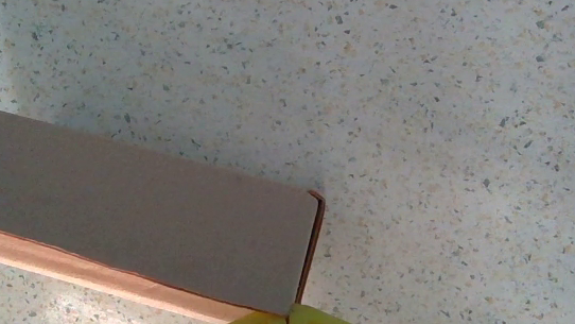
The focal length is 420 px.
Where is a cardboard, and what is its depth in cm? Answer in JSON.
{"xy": [178, 235], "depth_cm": 9.4}
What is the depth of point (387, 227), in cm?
21.1
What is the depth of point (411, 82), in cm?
21.2
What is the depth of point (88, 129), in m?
0.23
